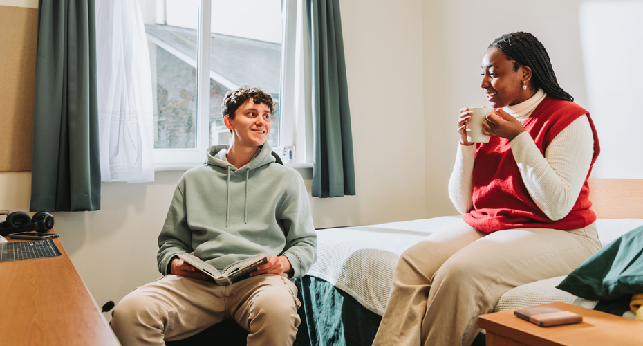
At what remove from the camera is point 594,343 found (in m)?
0.68

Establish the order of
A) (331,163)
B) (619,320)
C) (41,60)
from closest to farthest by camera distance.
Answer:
(619,320)
(41,60)
(331,163)

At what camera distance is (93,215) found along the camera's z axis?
6.76 ft

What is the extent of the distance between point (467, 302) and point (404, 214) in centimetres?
209

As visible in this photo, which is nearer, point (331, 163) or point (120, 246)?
point (120, 246)

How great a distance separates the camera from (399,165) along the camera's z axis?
308 centimetres

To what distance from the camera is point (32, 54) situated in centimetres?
193

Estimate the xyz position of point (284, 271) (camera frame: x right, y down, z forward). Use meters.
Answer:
(-0.11, 0.30, 1.32)

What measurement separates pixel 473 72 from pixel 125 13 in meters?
2.05

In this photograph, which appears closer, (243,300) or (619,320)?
(619,320)

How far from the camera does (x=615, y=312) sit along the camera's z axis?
2.75ft

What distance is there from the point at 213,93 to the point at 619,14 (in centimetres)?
211

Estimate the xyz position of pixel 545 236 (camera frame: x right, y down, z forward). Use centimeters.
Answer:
(60, 17, 115)

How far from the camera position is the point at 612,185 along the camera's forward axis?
6.73 feet

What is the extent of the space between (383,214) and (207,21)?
1.69m

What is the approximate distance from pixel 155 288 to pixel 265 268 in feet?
1.04

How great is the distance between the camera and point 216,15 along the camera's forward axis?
253 centimetres

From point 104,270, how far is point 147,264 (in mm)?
197

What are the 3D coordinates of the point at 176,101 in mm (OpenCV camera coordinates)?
(-813, -402, 2404)

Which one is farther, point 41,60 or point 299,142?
point 299,142

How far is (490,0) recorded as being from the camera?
2650 millimetres

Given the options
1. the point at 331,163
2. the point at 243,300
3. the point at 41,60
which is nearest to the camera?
the point at 243,300

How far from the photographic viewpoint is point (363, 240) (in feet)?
5.65
